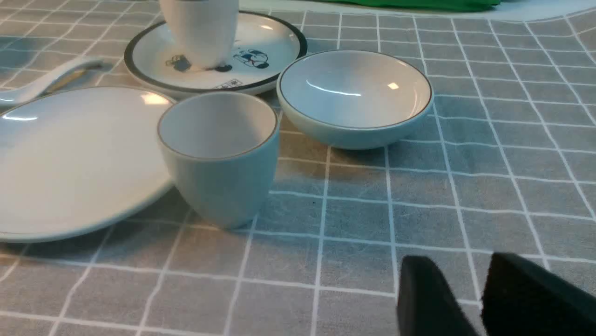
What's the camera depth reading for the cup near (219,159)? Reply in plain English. 22.9 centimeters or so.
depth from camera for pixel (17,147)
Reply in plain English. Maybe 33.3 centimeters.
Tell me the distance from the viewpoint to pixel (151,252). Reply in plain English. I'd say 27.1 centimeters.
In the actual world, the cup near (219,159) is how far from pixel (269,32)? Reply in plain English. I get 30.4 centimeters.
